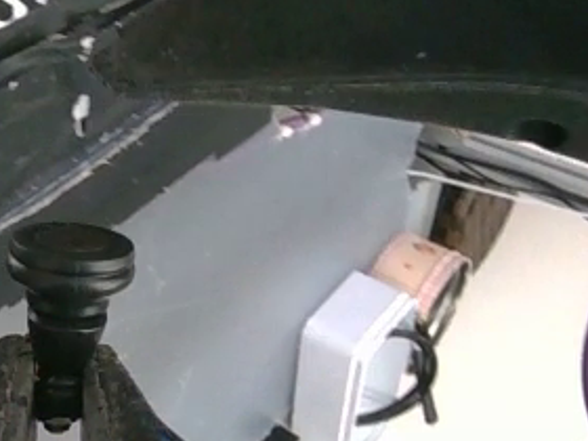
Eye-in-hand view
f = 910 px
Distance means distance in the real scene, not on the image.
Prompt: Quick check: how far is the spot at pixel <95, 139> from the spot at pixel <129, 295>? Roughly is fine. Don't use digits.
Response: twelve centimetres

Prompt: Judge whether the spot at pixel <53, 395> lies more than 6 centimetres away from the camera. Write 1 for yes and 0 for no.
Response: 1

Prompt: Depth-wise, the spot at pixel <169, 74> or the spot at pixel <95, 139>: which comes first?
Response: the spot at pixel <169, 74>

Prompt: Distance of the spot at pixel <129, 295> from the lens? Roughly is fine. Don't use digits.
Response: fifty-four centimetres

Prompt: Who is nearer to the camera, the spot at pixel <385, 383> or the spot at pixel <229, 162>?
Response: the spot at pixel <229, 162>

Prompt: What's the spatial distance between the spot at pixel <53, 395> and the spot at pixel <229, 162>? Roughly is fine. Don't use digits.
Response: forty-seven centimetres

